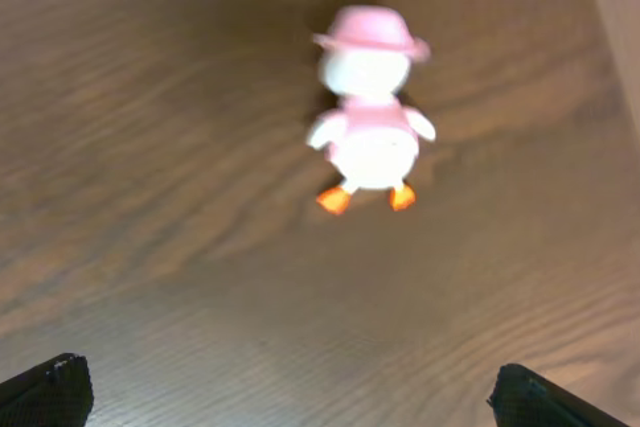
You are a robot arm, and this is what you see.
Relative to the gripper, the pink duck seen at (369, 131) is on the right.
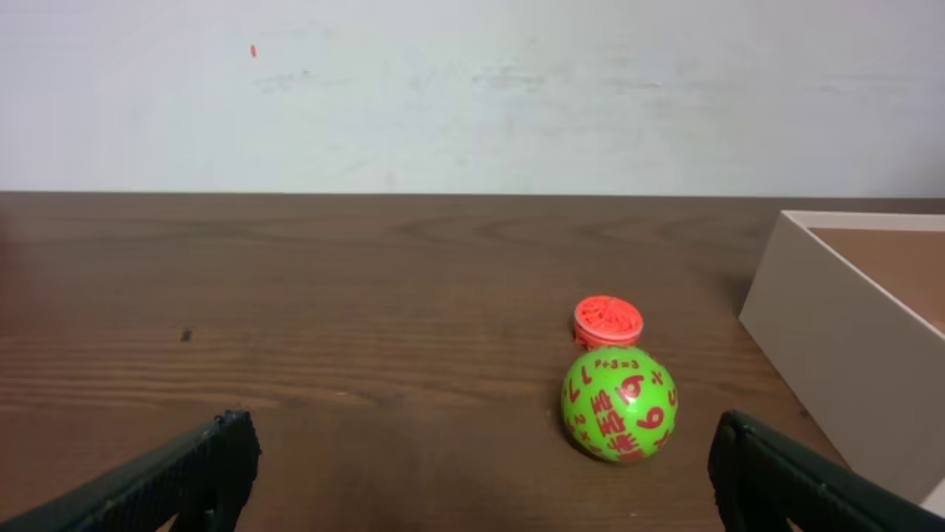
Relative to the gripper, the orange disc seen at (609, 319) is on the right.
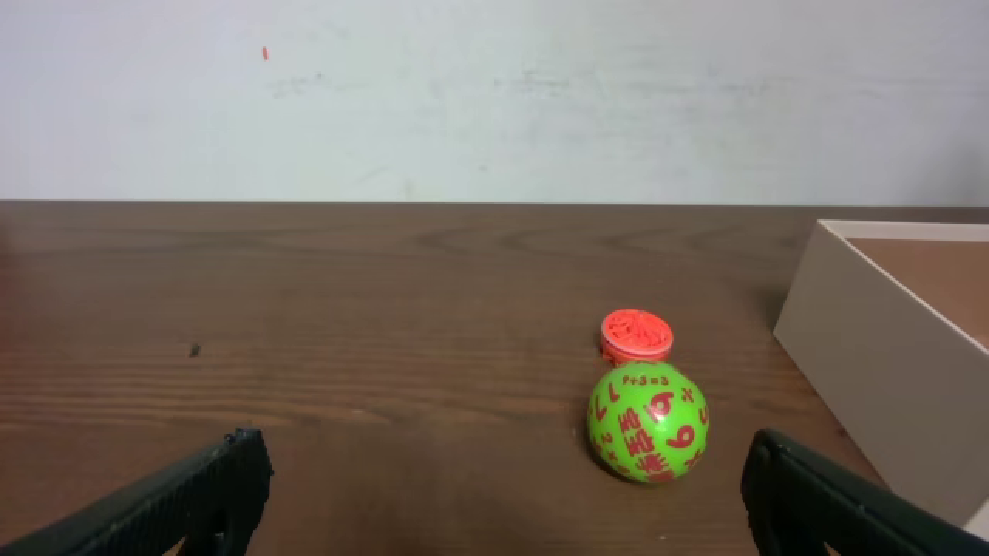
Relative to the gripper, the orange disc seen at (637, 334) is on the right.
